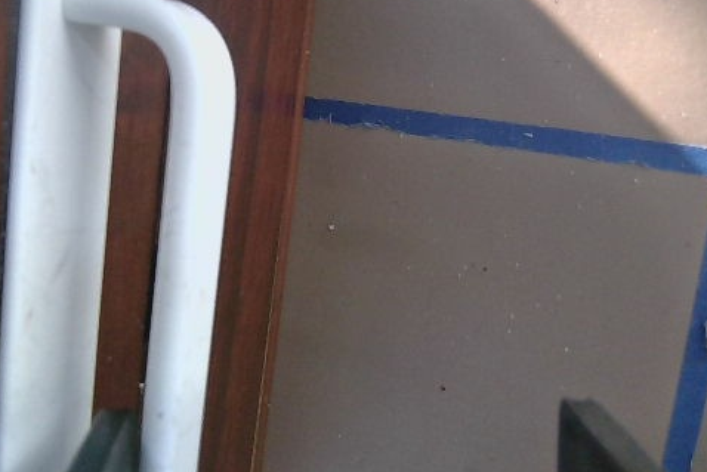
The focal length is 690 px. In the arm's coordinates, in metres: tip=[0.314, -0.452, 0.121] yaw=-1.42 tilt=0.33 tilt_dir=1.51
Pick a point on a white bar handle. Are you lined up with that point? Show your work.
White bar handle: at (190, 258)
Spot straight below the gripper: (423, 301)
Offset right in the picture ≈ -0.016 m
Offset up in the picture ≈ 0.044 m
Picture right, in the arm's axes = (cos(yaw), sin(yaw)) = (cos(-1.42), sin(-1.42)) = (0.150, -0.989)
Picture up, in the arm's axes = (-sin(yaw), cos(yaw)) = (0.989, 0.150)
Move = offset right · picture right + offset up · picture up = -0.016 · (0.150, -0.989) + 0.044 · (0.989, 0.150) = (0.041, 0.022) m
Goal = tip + move = (0.314, -0.452) + (0.041, 0.022) = (0.355, -0.430) m
Distance to move = √(0.041² + 0.022²) = 0.047 m
Lined up (within 0.02 m)? 0.047 ≥ 0.02, so no
